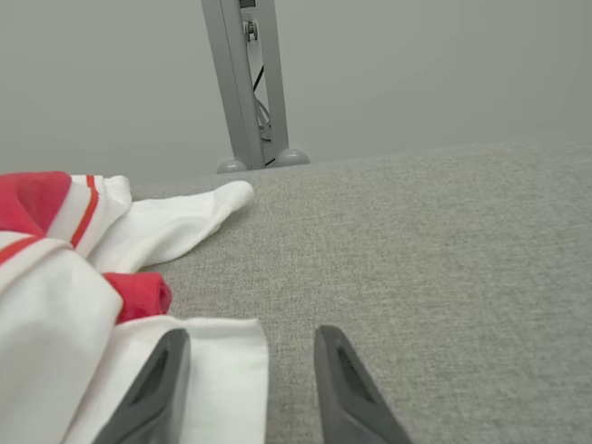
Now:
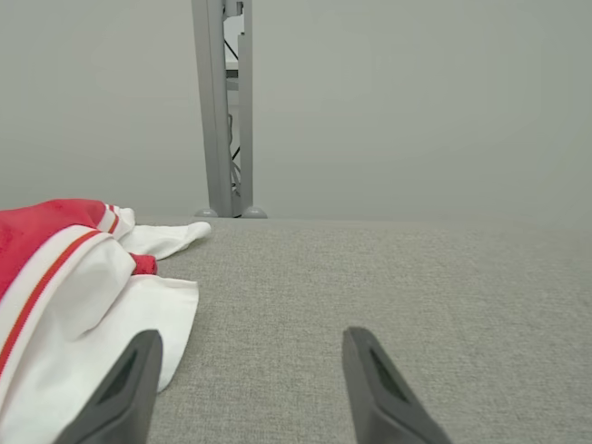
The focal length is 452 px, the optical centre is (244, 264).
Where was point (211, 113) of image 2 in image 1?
[230, 48]
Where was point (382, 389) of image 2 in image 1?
on the gripper
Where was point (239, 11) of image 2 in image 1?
out of view
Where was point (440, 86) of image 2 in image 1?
out of view
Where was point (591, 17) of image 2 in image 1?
out of view
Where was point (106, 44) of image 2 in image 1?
out of view
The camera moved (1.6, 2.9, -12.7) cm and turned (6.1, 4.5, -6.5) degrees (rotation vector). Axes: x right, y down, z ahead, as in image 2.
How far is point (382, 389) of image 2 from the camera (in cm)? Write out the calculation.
Match in image 1: it moves with the camera, so can't triangulate
Depth by eye ≈ 8.6 cm
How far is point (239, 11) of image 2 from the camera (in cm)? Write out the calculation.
Match in image 1: out of view, so can't triangulate
Depth by eye ≈ 53.0 cm
